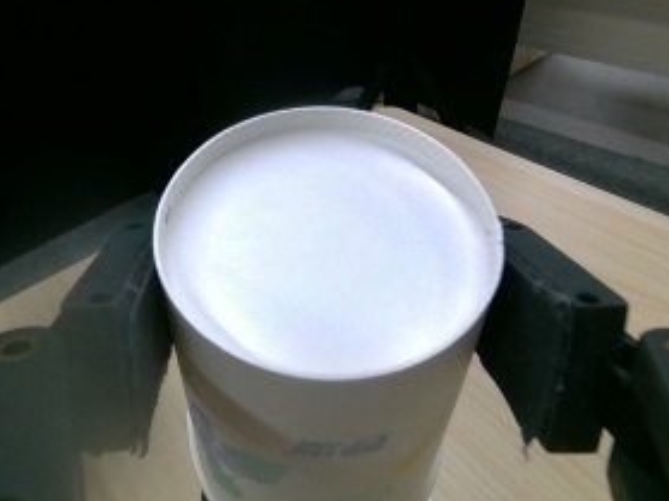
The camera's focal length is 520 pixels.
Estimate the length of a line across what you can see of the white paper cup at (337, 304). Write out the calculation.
Physical size ≈ 4.5 cm
Opposite edges: (169, 304), (487, 304)
Apparent size = 487 − 169 = 318 px
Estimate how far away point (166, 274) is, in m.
0.077
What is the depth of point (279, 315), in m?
0.076
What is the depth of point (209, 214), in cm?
8.7
